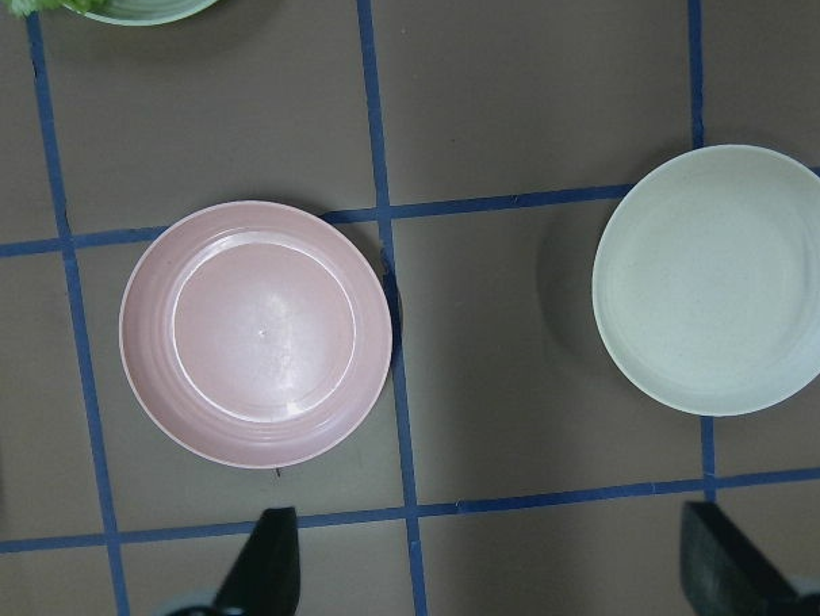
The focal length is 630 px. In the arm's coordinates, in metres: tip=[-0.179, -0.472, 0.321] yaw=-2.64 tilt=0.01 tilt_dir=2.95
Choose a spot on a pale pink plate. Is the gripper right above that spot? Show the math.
Pale pink plate: pixel (257, 318)
Going straight down, the gripper lands at: (448, 317)
Gap right in the image: about -0.149 m
Gap up in the image: about 0.001 m
Image right, in the arm's axes = (cos(yaw), sin(yaw)) = (cos(-2.64), sin(-2.64)) = (-0.877, -0.481)
Image up, in the arm's axes = (-sin(yaw), cos(yaw)) = (0.481, -0.877)
Move = gap right * image right + gap up * image up = -0.149 * (-0.877, -0.481) + 0.001 * (0.481, -0.877) = (0.131, 0.071) m
New position = tip + move = (-0.179, -0.472) + (0.131, 0.071) = (-0.048, -0.401) m
Length of the move = sqrt(0.131^2 + 0.071^2) = 0.149 m
Lined up (within 0.02 m)? 0.149 >= 0.02, so no
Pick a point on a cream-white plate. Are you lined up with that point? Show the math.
Cream-white plate: pixel (725, 274)
Going straight down, the gripper lands at: (448, 317)
Gap right in the image: about 0.214 m
Gap up in the image: about 0.033 m
Image right, in the arm's axes = (cos(yaw), sin(yaw)) = (cos(-2.64), sin(-2.64)) = (-0.877, -0.481)
Image up, in the arm's axes = (-sin(yaw), cos(yaw)) = (0.481, -0.877)
Move = gap right * image right + gap up * image up = 0.214 * (-0.877, -0.481) + 0.033 * (0.481, -0.877) = (-0.172, -0.132) m
New position = tip + move = (-0.179, -0.472) + (-0.172, -0.132) = (-0.351, -0.604) m
Length of the move = sqrt((-0.172)^2 + (-0.132)^2) = 0.217 m
Lined up (within 0.02 m)? 0.217 >= 0.02, so no
